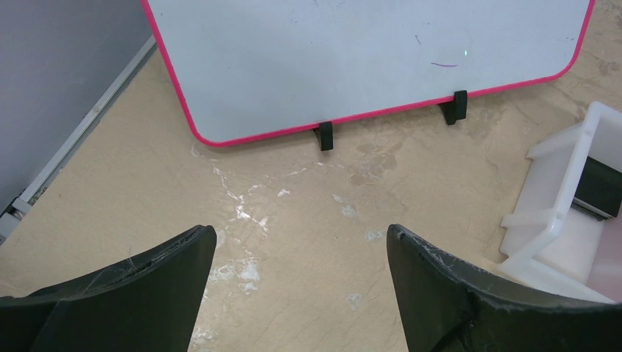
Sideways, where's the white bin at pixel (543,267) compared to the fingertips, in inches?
8.8 in right
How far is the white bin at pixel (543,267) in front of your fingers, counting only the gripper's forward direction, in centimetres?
5.6 cm
